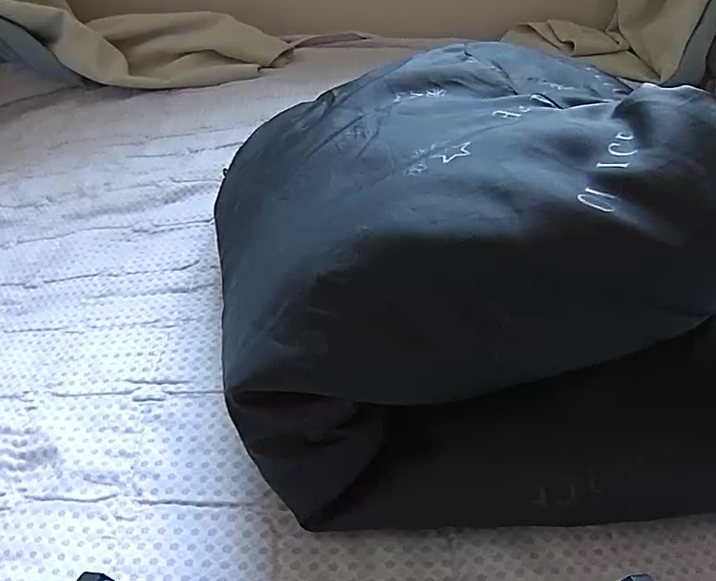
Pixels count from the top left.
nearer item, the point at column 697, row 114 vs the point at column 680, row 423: The point at column 697, row 114.
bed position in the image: column 0, row 359
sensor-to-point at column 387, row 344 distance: 0.196 m.
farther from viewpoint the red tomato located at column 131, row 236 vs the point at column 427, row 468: Not in view.
